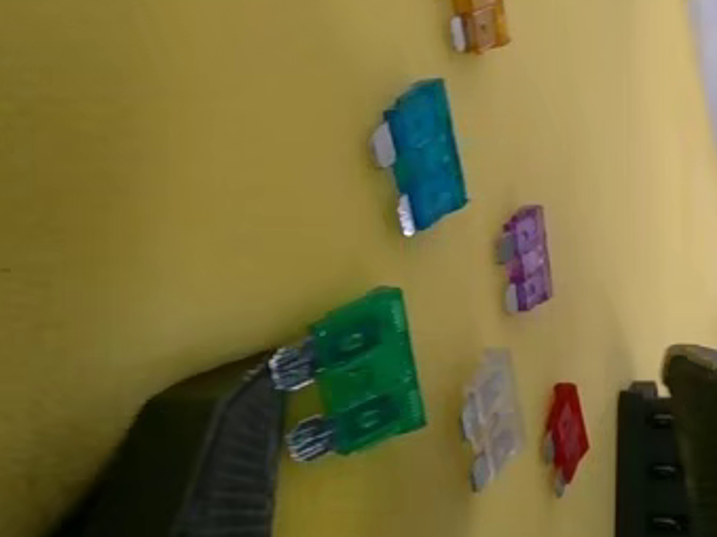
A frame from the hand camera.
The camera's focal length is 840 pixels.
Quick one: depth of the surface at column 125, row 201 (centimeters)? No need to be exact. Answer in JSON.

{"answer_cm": 7}

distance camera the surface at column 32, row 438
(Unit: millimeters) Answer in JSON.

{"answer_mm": 62}

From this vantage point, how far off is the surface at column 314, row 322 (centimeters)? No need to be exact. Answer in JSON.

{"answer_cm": 9}

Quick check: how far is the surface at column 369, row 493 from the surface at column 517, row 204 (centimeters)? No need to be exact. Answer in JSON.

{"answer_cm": 8}

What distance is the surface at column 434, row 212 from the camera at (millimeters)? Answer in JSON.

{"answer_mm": 120}

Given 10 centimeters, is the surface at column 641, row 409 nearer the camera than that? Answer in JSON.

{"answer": false}

